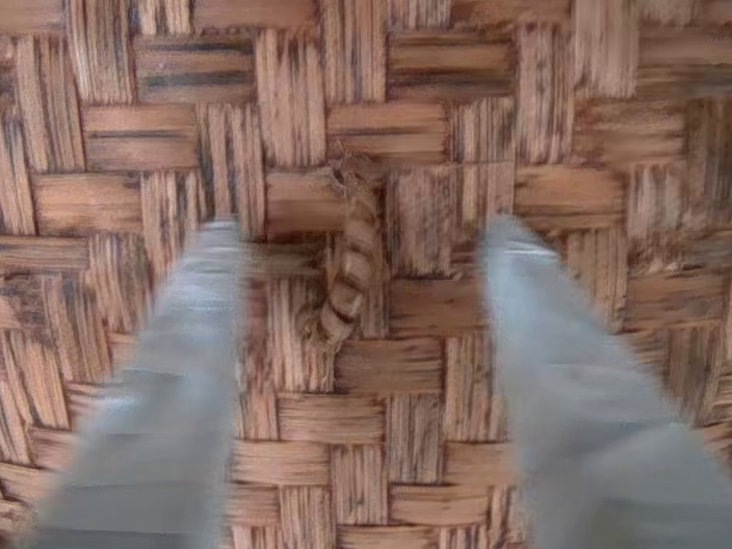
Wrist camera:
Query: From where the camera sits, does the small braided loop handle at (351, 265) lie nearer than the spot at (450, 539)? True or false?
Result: True
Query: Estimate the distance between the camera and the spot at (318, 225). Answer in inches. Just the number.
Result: 6.1
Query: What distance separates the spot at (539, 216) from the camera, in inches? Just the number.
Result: 6.2
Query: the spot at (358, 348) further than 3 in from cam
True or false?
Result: True
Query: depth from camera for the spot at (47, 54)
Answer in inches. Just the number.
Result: 5.6
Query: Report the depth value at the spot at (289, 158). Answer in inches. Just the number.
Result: 5.9
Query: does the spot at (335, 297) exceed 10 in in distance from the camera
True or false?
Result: False
